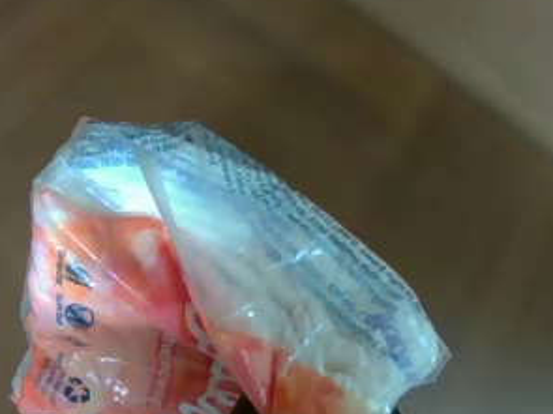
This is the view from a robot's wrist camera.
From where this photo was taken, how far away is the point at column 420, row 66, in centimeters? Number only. 24.6
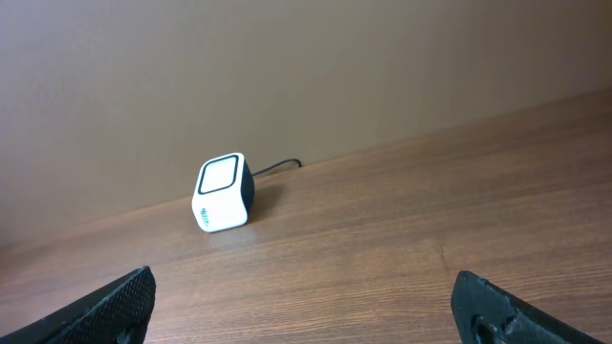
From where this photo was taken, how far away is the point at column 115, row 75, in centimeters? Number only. 59.1
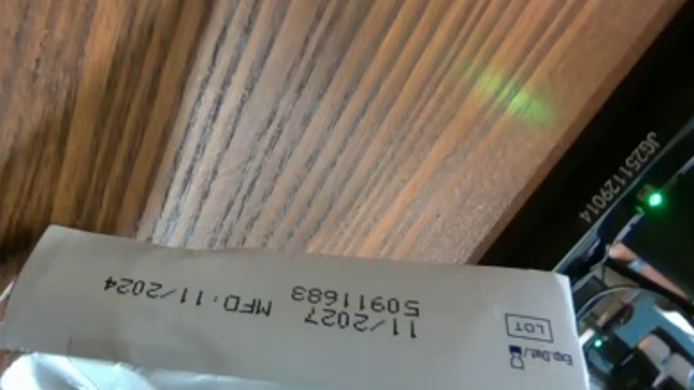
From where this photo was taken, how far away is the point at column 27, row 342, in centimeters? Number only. 7.1
